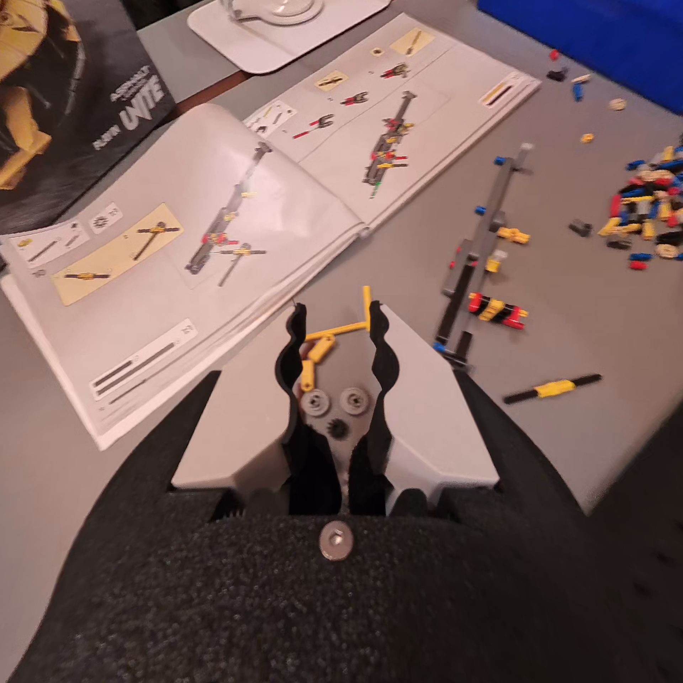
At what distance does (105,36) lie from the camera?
239 mm

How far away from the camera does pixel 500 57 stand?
324 millimetres

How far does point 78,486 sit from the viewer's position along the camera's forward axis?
0.639 feet

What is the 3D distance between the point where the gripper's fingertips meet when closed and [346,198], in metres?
0.159

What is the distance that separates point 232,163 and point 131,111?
12.6cm

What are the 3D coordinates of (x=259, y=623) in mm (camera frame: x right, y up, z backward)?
(-12, -40, -41)

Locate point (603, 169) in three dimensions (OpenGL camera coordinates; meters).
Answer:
(0.243, 0.160, -0.267)

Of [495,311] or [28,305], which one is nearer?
[495,311]

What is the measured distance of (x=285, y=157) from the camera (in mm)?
258

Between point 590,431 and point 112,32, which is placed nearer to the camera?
point 590,431

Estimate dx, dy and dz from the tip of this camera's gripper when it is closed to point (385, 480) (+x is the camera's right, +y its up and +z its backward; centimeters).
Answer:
(2.9, -10.4, -3.2)

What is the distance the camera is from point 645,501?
6.53 inches

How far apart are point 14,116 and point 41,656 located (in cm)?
34.6

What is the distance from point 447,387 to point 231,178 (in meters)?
0.266

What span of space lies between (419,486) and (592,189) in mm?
333

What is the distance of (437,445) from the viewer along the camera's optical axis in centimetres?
7.1

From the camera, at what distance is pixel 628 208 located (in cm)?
25.1

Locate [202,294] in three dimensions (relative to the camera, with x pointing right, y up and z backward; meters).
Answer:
(-0.115, 0.039, -0.237)

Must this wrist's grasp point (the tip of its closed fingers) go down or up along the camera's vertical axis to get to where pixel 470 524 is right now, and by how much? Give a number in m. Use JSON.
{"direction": "down", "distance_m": 0.050}

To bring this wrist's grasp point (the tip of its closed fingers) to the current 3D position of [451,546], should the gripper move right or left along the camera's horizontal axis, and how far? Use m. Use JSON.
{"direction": "right", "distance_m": 0.019}

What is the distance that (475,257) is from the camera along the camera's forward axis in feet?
0.774

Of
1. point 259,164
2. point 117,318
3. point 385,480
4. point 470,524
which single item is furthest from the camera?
point 259,164

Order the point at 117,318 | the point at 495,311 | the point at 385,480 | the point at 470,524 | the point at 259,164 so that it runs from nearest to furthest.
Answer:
the point at 470,524
the point at 385,480
the point at 495,311
the point at 117,318
the point at 259,164

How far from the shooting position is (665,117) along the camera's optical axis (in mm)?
285

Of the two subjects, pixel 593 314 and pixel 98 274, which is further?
pixel 98 274

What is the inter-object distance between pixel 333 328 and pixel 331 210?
0.346 ft

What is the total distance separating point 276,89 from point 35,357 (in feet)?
1.153
